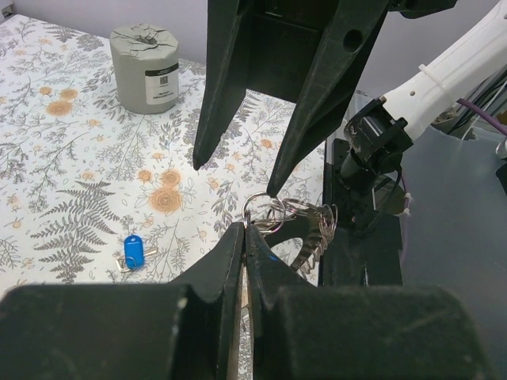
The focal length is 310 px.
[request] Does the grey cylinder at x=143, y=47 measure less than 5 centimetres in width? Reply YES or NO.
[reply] NO
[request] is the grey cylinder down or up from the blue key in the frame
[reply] Up
